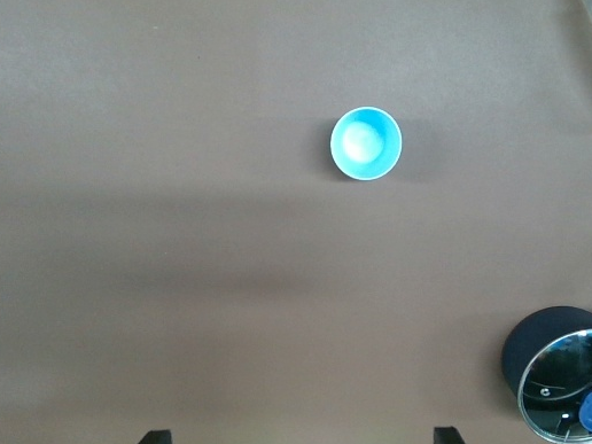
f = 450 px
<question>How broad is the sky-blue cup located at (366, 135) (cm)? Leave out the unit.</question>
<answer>8.2</answer>
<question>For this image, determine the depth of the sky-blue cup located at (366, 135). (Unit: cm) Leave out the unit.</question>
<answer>53.7</answer>
